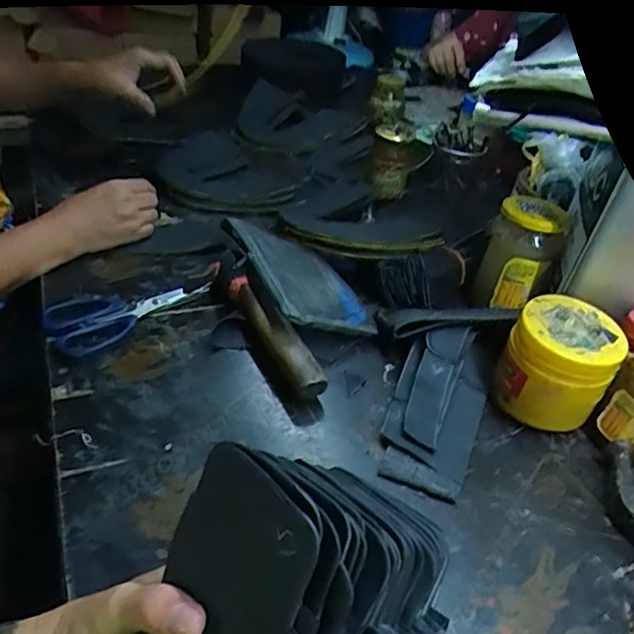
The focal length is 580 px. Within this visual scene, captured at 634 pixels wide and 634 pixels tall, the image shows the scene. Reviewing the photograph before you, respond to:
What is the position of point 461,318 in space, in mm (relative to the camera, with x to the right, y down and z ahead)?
(141, 2, 562)

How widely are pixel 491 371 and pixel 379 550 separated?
337 mm

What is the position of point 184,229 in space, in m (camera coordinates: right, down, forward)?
(-0.173, -0.114, 0.752)

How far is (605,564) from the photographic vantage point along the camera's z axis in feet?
1.443

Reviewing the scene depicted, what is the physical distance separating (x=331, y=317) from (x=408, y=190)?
35.6 centimetres

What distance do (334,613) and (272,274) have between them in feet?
1.294

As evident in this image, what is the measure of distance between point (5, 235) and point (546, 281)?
0.595 m

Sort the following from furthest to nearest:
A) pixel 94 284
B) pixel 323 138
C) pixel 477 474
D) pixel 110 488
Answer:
1. pixel 323 138
2. pixel 94 284
3. pixel 477 474
4. pixel 110 488

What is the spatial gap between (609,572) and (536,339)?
0.610ft

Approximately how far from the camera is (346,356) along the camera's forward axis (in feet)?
1.949

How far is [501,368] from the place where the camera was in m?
0.548

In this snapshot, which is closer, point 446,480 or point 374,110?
point 446,480

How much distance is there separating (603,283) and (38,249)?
23.61 inches

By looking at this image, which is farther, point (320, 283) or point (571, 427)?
point (320, 283)

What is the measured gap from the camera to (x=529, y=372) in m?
0.507

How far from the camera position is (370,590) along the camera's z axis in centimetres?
25.1

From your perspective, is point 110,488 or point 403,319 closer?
point 110,488

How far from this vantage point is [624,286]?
1.803 feet

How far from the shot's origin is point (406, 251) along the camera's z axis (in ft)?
2.126

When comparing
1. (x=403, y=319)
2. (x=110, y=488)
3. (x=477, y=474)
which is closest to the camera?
(x=110, y=488)

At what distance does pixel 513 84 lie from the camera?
0.484 metres

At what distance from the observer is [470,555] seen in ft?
1.419

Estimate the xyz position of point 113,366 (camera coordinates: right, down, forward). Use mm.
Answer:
(-191, 46, 542)
